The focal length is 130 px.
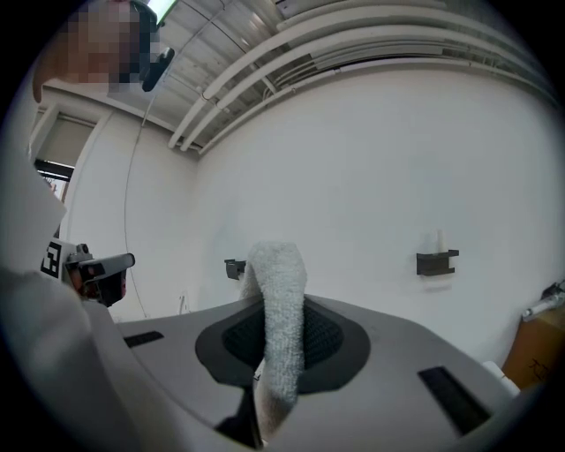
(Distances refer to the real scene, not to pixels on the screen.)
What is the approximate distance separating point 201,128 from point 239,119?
56.5 centimetres

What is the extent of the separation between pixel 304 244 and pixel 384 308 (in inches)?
23.26

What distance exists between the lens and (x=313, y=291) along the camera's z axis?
0.753 meters

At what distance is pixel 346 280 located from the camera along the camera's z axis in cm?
67.0

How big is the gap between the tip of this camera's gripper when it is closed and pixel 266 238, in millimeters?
897

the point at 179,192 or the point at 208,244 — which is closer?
the point at 208,244

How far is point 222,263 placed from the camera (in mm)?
1247

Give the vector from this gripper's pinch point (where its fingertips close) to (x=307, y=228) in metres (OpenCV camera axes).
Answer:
(0.164, -0.047, 0.729)

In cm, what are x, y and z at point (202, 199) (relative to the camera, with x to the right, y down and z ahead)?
(-111.3, -38.0, 166.6)

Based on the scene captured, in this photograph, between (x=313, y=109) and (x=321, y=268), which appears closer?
(x=321, y=268)

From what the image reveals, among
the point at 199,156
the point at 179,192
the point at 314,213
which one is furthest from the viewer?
the point at 199,156

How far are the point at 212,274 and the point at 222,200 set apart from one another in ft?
2.717

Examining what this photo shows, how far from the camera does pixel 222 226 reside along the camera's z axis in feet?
4.339

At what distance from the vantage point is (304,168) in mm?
913

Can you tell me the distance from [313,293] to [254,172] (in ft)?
3.633

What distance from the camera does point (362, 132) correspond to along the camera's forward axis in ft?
2.350

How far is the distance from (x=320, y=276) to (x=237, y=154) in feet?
4.957

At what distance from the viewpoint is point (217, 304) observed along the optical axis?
122.7 cm

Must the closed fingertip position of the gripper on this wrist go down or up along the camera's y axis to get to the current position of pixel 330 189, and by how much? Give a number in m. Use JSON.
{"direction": "up", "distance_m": 0.292}

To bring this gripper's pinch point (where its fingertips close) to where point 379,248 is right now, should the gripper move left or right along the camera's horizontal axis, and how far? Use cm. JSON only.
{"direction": "right", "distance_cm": 51.3}

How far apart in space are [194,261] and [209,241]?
49.2 cm

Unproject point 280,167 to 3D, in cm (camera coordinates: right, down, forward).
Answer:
(-2.2, -48.9, 102.8)

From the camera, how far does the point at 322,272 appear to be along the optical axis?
747 millimetres

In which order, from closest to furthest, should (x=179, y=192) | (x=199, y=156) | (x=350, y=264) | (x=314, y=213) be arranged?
(x=350, y=264)
(x=314, y=213)
(x=179, y=192)
(x=199, y=156)

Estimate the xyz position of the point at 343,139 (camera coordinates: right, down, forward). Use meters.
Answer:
(0.422, -0.607, 0.781)

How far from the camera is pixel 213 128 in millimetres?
1913

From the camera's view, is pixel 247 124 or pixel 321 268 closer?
pixel 321 268
